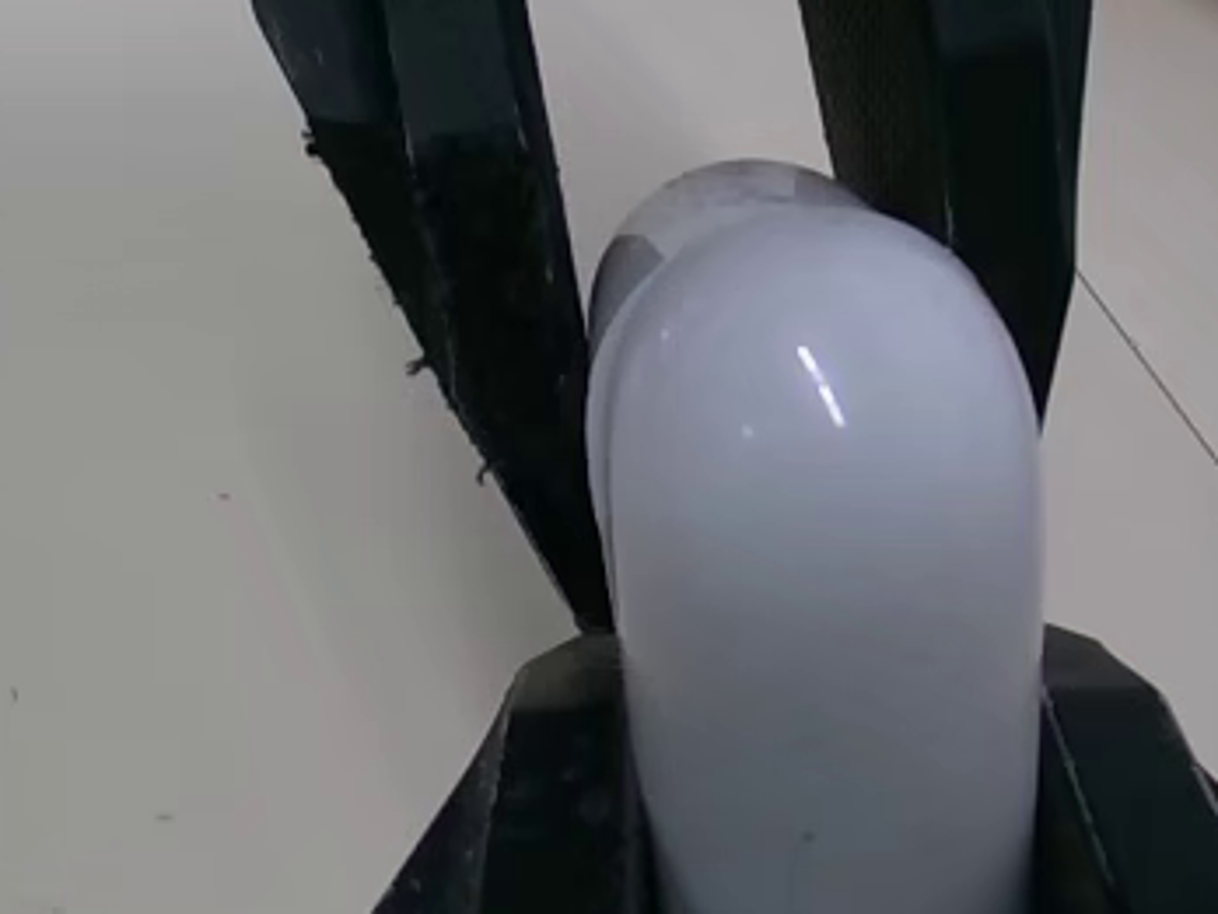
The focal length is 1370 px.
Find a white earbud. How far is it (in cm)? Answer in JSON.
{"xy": [810, 407], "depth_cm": 6.3}
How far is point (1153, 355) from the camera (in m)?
0.293
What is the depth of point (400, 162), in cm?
8.7
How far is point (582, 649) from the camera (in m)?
0.097
